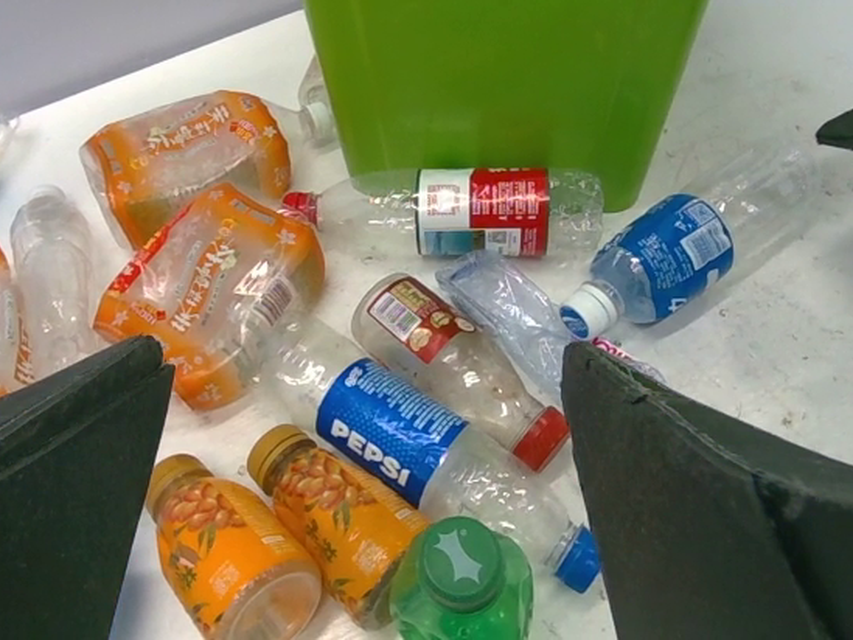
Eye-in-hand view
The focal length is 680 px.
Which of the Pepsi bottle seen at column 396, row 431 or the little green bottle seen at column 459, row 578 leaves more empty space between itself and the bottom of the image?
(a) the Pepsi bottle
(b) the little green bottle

(a) the Pepsi bottle

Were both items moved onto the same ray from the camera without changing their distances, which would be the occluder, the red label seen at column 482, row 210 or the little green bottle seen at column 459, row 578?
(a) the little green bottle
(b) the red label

(a) the little green bottle

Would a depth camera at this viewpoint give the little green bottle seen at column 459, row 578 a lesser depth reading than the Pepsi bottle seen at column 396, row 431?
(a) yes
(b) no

(a) yes

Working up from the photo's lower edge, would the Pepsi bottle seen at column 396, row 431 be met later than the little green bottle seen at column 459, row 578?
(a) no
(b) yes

(b) yes

